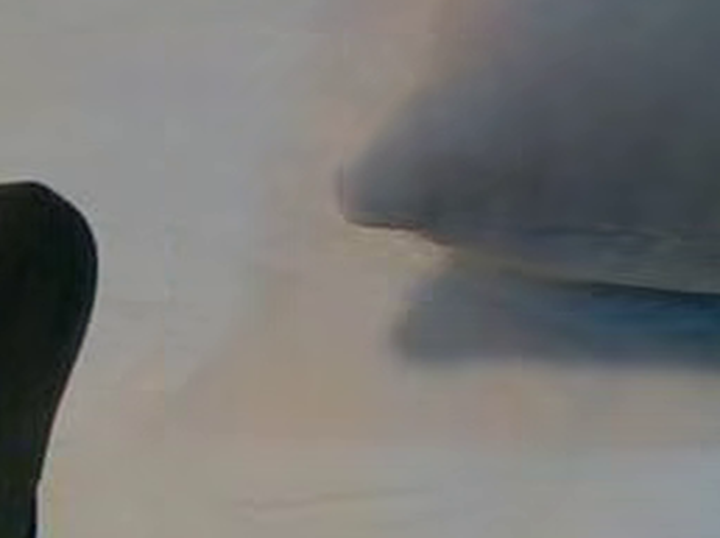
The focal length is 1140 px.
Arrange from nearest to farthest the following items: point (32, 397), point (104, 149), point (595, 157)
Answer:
point (32, 397) < point (595, 157) < point (104, 149)

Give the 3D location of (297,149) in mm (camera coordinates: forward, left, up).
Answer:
(466, 26, 49)

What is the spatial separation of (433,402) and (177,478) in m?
0.083

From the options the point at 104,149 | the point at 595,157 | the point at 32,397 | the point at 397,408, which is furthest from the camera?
the point at 104,149

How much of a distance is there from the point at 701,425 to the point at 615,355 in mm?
35

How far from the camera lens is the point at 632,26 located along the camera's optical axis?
0.298 metres

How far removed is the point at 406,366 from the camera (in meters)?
0.375

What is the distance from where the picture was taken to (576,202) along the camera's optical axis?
1.004 ft

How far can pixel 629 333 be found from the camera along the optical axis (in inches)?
14.44

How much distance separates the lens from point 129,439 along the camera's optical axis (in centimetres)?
37.3

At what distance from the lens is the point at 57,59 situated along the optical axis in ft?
1.813

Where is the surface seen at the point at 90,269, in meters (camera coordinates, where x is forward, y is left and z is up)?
(0.103, 0.024, 0.000)

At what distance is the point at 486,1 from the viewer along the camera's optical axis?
0.326 metres

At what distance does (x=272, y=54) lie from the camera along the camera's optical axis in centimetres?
52.0

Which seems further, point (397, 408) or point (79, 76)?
point (79, 76)

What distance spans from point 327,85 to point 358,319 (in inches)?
5.59

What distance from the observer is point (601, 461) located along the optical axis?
337 millimetres

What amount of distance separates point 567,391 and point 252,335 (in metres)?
0.109

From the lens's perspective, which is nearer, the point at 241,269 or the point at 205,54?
the point at 241,269

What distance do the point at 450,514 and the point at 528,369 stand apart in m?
0.056

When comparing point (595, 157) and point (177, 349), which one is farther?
point (177, 349)

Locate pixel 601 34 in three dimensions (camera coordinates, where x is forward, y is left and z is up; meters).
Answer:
(0.300, -0.064, 0.062)

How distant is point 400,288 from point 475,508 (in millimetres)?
91
